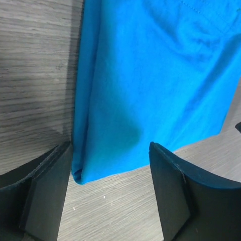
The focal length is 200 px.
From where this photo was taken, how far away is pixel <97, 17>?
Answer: Close to 12.0 centimetres.
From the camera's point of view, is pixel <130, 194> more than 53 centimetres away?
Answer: no
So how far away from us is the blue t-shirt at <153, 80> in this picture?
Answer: The depth is 15.7 centimetres.
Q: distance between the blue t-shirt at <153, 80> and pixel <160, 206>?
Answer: Straight line: 9.2 centimetres.
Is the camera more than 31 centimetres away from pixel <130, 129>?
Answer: no
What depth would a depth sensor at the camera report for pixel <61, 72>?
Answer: Pixel <61, 72> sits about 12.8 centimetres away.
